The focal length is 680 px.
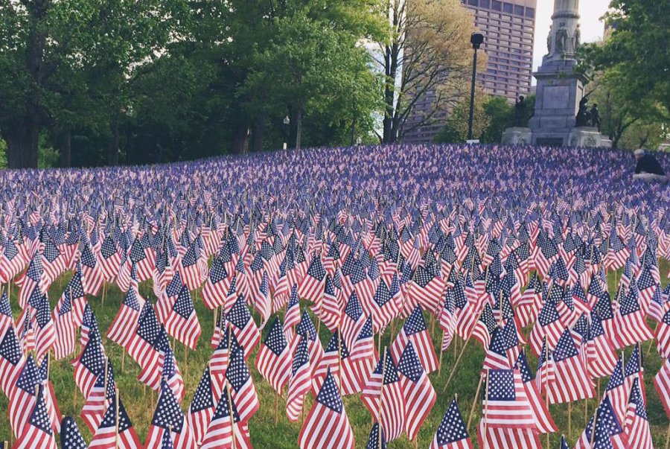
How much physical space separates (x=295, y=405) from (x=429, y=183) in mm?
19141

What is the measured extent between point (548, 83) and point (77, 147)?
3593 centimetres

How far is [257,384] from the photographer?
780cm

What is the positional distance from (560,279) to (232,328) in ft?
17.8

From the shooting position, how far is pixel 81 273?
10.5m

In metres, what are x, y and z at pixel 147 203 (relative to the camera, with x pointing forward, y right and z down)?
(18.86, -5.20, -0.58)

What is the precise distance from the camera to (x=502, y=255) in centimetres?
1265

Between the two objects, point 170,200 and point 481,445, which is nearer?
point 481,445

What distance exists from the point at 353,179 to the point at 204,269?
591 inches

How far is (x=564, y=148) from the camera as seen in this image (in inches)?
1335

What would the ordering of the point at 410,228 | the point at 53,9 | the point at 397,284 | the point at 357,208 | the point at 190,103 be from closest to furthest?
the point at 397,284, the point at 410,228, the point at 357,208, the point at 53,9, the point at 190,103

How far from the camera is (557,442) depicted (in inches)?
263

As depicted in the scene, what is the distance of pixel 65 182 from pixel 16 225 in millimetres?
10436

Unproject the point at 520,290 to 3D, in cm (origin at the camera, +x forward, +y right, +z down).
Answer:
(1083, 295, 104)

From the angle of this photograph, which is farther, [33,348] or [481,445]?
[33,348]

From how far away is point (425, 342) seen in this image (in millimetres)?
7051

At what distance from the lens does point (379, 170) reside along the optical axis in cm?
2886

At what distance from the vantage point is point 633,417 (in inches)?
187

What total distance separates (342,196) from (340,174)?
710cm

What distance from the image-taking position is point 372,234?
14.4 metres

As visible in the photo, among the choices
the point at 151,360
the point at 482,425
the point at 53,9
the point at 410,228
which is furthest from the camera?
the point at 53,9

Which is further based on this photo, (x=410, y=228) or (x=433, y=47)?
(x=433, y=47)

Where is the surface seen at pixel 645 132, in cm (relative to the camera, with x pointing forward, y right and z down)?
(6706, 3055, -907)
